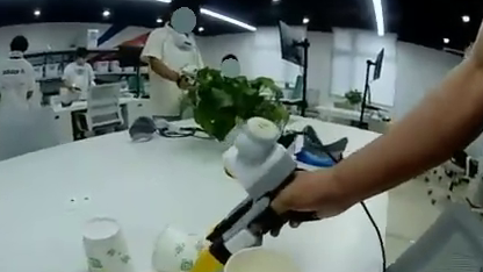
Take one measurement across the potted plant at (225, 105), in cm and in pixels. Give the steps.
Actual size ≈ 38.3 cm
Edge pixels: (184, 98), (288, 117)
Apparent size = √((288 - 184)² + (117 - 98)²) = 106 px
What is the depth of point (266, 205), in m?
0.262
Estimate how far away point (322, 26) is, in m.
4.789
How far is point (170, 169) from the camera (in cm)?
73.4
